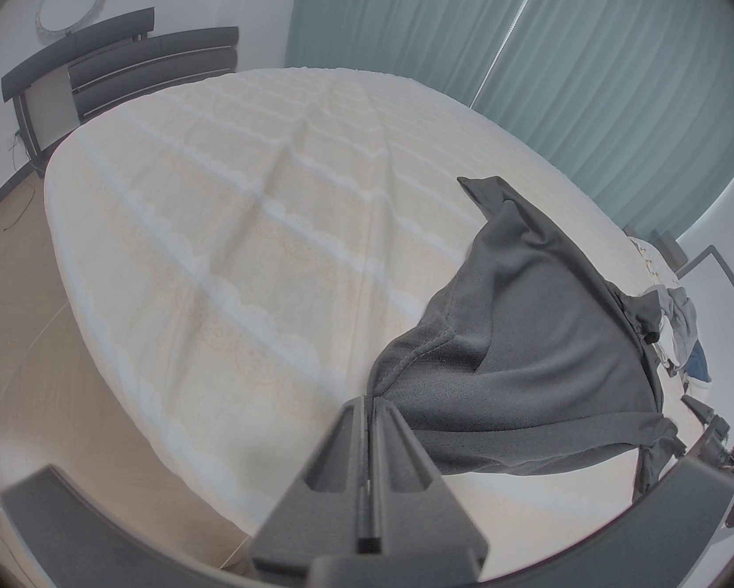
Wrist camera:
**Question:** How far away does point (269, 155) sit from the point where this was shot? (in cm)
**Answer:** roughly 19.3 centimetres

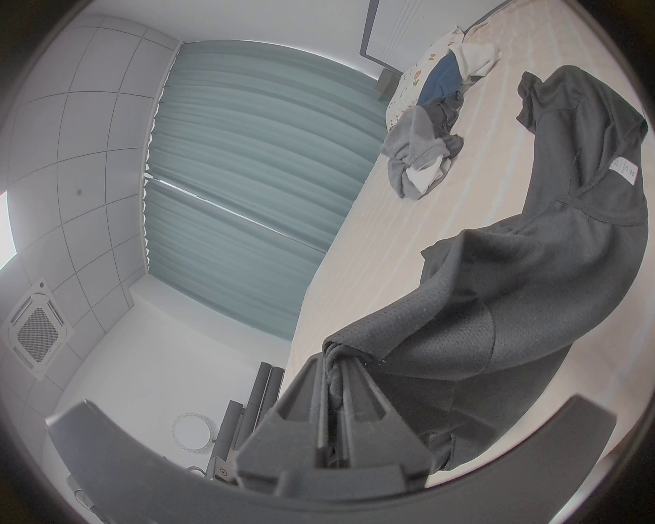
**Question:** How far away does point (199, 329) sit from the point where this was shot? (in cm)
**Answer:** roughly 211.0 centimetres

